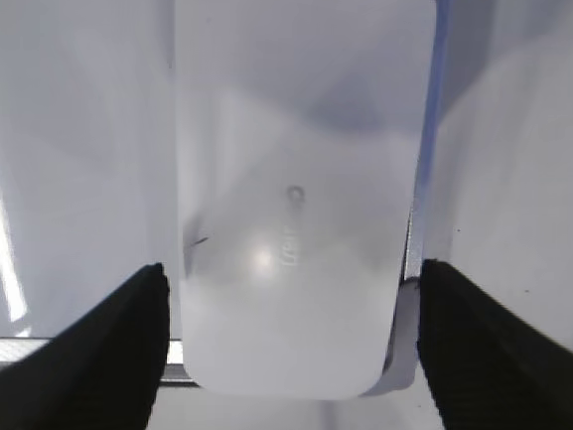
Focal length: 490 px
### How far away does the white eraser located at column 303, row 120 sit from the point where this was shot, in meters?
The camera is 0.127 meters from the white eraser located at column 303, row 120.

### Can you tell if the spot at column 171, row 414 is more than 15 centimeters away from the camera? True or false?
True

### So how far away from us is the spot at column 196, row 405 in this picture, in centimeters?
Somewhere near 21.7 centimeters.

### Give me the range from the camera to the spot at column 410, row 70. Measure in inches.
Roughly 4.8 inches.

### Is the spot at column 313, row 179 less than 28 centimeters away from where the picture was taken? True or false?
True

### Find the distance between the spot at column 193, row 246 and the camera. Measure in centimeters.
About 14.1 centimeters from the camera.

